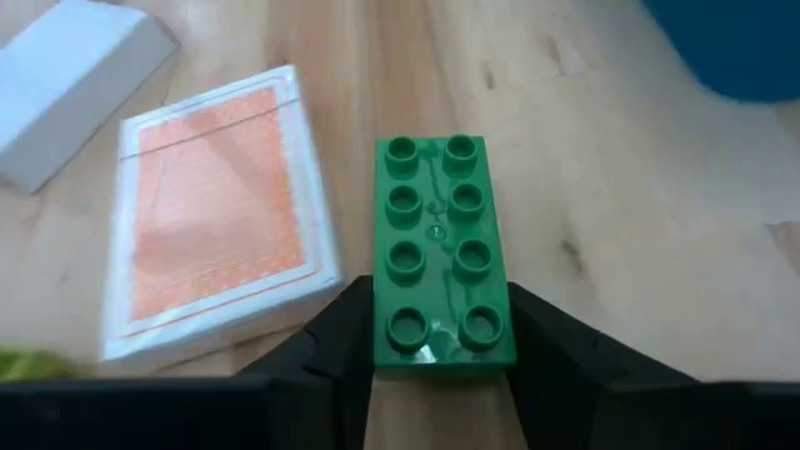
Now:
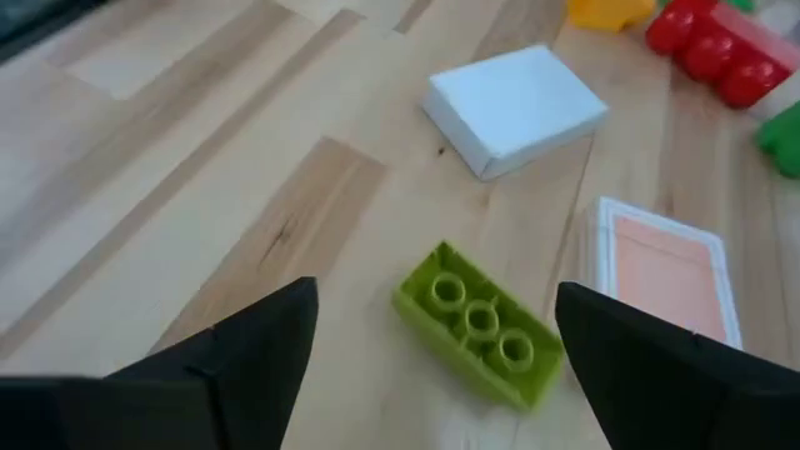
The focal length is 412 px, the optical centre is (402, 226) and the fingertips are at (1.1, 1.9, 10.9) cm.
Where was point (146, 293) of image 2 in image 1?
out of view
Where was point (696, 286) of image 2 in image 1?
[252, 142]
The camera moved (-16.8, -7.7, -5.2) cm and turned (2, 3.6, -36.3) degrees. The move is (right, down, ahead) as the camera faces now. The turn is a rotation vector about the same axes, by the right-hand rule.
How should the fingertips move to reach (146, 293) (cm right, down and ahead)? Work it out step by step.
In image 1: out of view, so can't triangulate
Estimated depth ≈ 15.3 cm
Right of the camera = (x - centre x) · depth / focal length = (146 - 402) · 15.3 / 412 = -9.5 cm
Down from the camera = (y - centre y) · depth / focal length = (293 - 226) · 15.3 / 412 = 2.5 cm
From the fingertips = (right, down, depth) - fingertips = (-9.5, 2.5, 15.3) - (1.1, 1.9, 10.9) = (-10.6, 0.6, 4.4) cm
Between the fingers? no
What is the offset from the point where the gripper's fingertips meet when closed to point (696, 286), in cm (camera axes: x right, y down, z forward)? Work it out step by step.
In image 1: (252, 142)
Lens distortion: small
Without the rotation = (252, 142) rotated by (-2, -3.6, 36.3) degrees = (301, 74)
Parallax in x = 301 - 696 = -395 px
Pixels from centre = 301 - 402 = -101 px
Depth = (focal length · move right - pixels from centre · move ahead) / parallax = (412 · (-16.8) - (-101) · (-5.2)) / (-395) = (-6921.6 - 525.2) / (-395) = -7446.8 / (-395) = 18.9 cm
Right of the camera ≈ 13.7 cm
Down from the camera ≈ 2.8 cm
From the fingertips = (right, down, depth) - fingertips = (13.7, 2.8, 18.9) - (1.1, 1.9, 10.9) = (12.6, 0.9, 8.0) cm
Between the fingers? no
